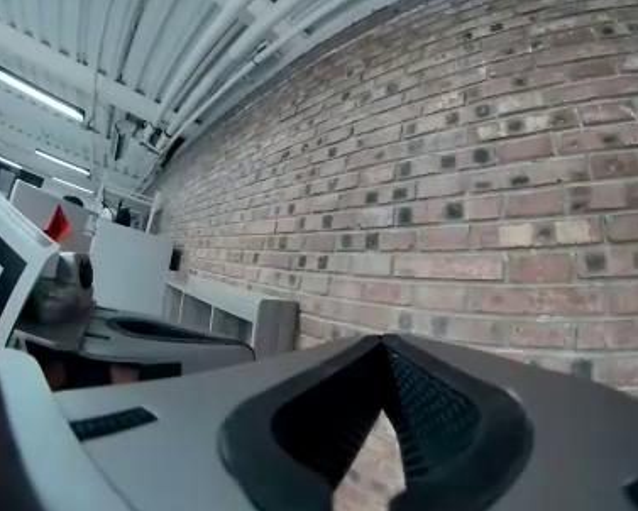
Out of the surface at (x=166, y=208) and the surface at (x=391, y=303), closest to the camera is the surface at (x=391, y=303).
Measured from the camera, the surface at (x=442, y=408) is 7.2 centimeters away.
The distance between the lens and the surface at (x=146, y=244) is 151.2 centimeters.
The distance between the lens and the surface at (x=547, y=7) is 30.2 centimeters.
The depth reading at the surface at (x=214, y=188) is 151.0 centimeters.
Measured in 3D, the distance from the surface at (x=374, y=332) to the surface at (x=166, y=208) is 255.4 centimeters.
